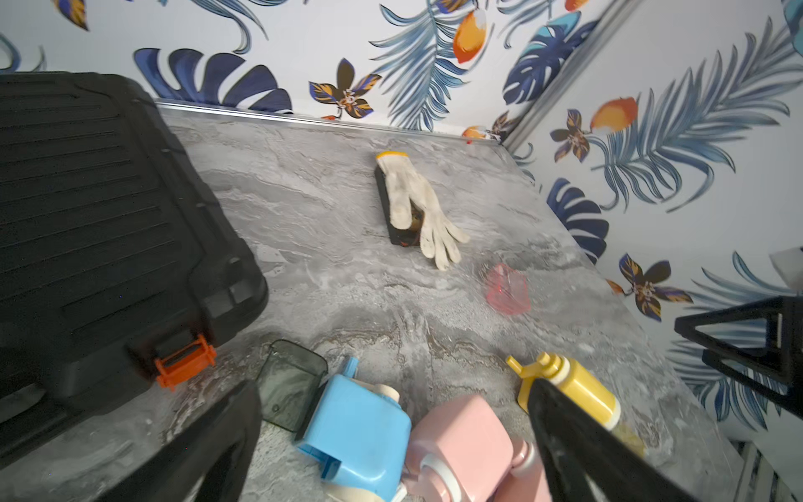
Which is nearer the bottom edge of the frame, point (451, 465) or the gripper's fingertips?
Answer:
Point (451, 465).
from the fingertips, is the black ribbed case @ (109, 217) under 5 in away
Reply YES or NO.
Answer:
NO.
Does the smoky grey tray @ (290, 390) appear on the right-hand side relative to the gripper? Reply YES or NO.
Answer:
NO.
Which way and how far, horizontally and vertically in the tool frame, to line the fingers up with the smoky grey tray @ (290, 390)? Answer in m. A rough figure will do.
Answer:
0.09 m to the left / 0.14 m down.
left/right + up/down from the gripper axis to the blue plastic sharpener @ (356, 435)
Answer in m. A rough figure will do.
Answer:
0.03 m to the left / 0.13 m down.
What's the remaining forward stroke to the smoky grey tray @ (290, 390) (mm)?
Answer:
106 mm.
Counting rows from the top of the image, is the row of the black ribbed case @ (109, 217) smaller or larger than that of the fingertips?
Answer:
Smaller.
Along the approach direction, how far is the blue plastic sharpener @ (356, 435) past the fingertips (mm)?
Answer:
62 mm.
